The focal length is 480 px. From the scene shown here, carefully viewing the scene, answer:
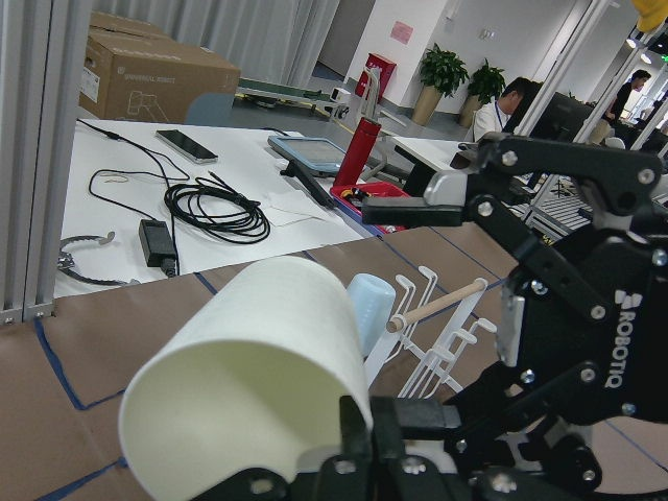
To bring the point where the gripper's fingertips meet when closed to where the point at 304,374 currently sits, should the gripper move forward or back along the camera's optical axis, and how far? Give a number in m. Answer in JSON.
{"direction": "forward", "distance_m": 0.021}

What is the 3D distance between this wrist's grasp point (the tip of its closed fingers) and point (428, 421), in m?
0.059

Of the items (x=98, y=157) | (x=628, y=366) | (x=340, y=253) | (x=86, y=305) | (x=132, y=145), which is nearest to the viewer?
(x=628, y=366)

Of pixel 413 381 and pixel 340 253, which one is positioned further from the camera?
pixel 340 253

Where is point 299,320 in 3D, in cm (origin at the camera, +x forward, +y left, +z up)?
(14.3, 1.2, -2.1)

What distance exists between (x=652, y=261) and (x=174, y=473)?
18.7 centimetres

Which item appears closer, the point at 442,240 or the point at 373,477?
the point at 373,477

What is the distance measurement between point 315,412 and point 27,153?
40.5 centimetres

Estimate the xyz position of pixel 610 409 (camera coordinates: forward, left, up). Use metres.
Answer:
(0.199, -0.112, -0.066)

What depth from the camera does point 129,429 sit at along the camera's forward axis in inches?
5.88

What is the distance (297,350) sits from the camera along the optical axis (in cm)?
12.8

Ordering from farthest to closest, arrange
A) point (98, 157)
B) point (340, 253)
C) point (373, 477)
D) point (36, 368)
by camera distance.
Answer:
point (98, 157) → point (340, 253) → point (36, 368) → point (373, 477)

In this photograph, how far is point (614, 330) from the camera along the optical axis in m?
0.190

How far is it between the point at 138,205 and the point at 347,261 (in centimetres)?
43.2

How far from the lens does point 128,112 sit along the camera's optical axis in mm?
2691

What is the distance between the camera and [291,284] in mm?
170

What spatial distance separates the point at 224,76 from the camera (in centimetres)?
305.8

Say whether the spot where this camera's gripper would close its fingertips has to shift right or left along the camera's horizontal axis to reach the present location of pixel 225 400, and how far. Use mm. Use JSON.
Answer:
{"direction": "left", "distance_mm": 53}

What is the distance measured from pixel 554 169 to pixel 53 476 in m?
0.476

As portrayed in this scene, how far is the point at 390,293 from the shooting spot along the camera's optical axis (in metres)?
0.569

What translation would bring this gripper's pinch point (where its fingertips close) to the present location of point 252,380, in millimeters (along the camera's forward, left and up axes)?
(23, 45, 9)

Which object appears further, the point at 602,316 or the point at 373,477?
the point at 602,316

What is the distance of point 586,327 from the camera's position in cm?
19.0

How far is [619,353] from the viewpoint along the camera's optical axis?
19.2cm

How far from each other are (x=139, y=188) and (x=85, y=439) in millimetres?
660

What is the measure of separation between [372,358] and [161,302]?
30.6cm

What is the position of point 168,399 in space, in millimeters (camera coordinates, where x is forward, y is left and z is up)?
(163, 57, -51)
